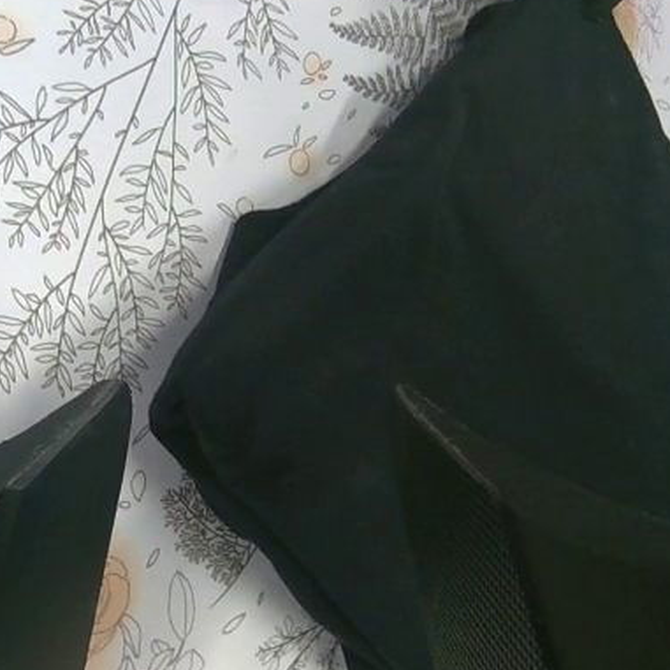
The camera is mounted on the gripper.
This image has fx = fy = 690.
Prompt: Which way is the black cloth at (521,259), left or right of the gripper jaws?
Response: right

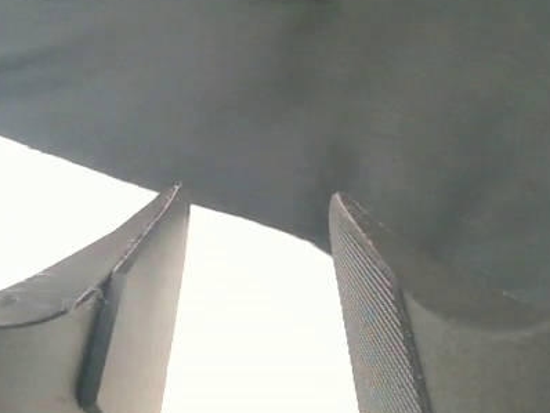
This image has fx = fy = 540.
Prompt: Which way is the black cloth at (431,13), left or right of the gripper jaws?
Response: right

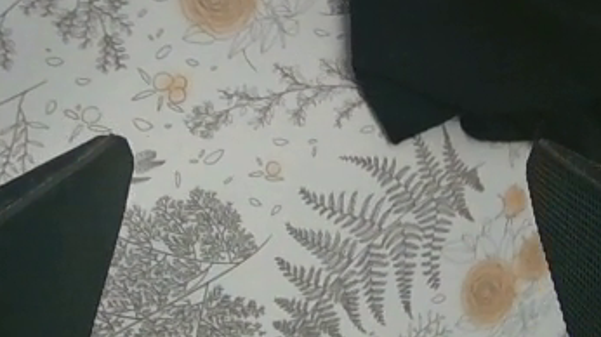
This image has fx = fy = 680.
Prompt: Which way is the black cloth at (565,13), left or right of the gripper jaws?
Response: right

